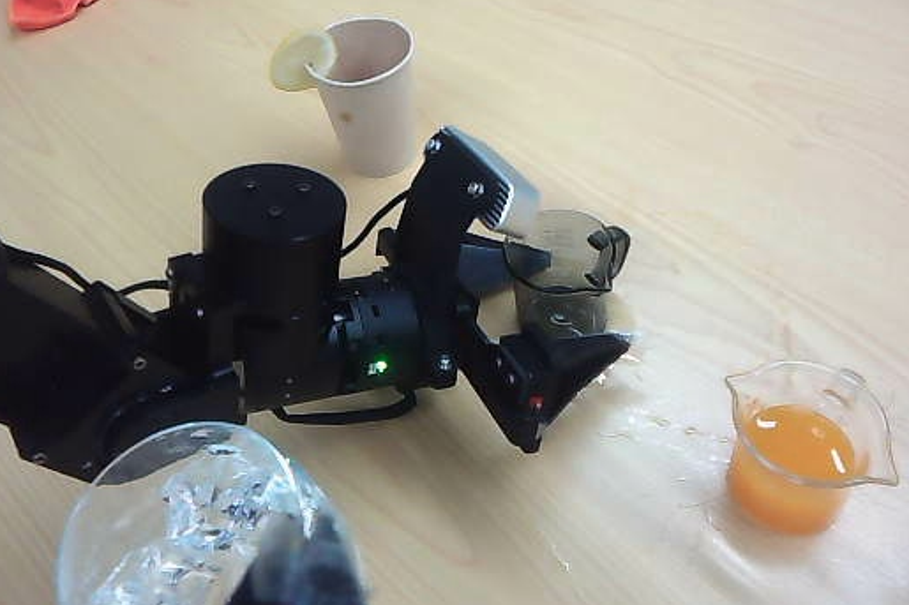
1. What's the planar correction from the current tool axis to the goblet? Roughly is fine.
54 millimeters to the left / 113 millimeters down
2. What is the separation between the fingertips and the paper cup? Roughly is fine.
429 millimeters
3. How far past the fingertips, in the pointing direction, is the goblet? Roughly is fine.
82 millimeters
